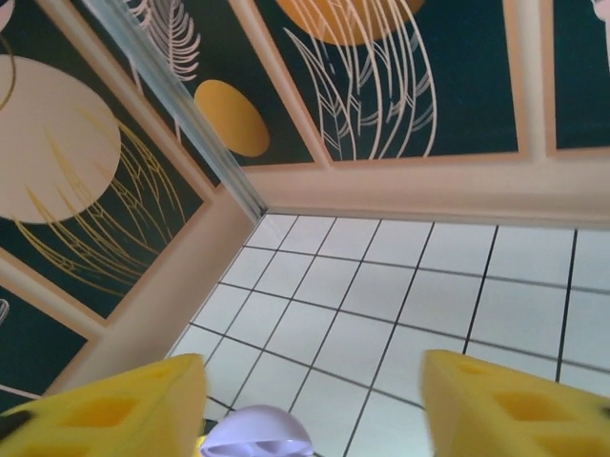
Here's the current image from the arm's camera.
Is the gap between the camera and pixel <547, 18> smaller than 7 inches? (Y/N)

N

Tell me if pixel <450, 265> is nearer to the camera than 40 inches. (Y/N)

Y

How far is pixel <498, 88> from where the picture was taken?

18.0 inches

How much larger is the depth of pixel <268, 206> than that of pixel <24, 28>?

14.3 inches

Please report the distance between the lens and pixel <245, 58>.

24.1 inches

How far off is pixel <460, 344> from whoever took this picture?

19.0 inches

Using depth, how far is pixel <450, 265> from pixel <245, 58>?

18.3 inches

